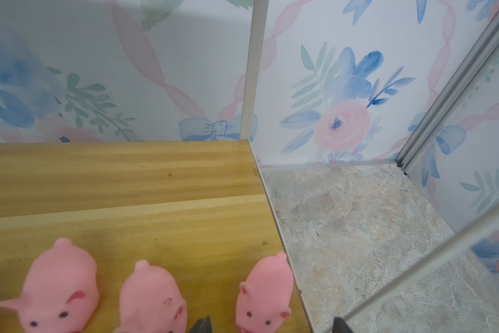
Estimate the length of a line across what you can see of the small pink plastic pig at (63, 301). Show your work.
Real size ≈ 3.9 cm
Edges: (28, 271), (86, 322)
Size in the image = √((86 − 28)² + (322 − 271)²) = 77 px
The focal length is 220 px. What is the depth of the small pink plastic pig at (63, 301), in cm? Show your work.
Depth = focal length × real size / size in the image = 220 × 3.9 / 77 = 11.1 cm
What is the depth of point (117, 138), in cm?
37.1
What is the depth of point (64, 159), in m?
0.194
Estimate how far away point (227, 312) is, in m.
0.146
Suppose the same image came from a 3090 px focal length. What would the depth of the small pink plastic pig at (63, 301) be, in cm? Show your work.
Depth = focal length × real size / size in the image = 3090 × 3.9 / 77 = 156.5 cm
